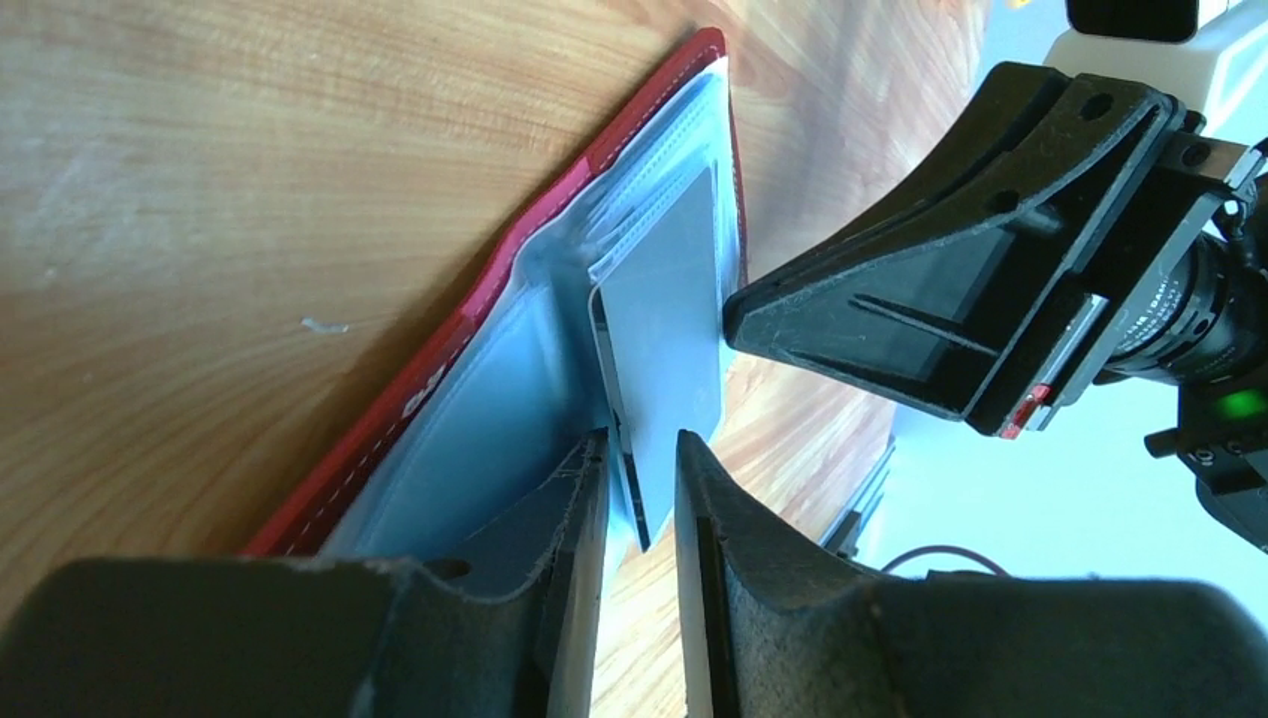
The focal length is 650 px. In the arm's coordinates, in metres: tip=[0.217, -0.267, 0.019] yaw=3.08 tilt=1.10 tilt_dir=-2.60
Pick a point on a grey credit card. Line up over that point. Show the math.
Grey credit card: pixel (654, 299)
Where the gripper would land: (629, 438)
Gap right in the image ≈ 0.008 m
Gap up in the image ≈ 0.032 m
Image right, in the arm's axes = (cos(yaw), sin(yaw)) = (cos(3.08), sin(3.08)) = (-0.998, 0.062)
Image up, in the arm's axes = (-sin(yaw), cos(yaw)) = (-0.062, -0.998)
Move = gap right × image right + gap up × image up = 0.008 × (-0.998, 0.062) + 0.032 × (-0.062, -0.998) = (-0.010, -0.031) m
Goal = tip + move = (0.217, -0.267) + (-0.010, -0.031) = (0.207, -0.298) m
Length of the move = √((-0.010)² + (-0.031)²) = 0.033 m
Lined up to begin with (within 0.02 m)? 0.033 ≥ 0.02, so no
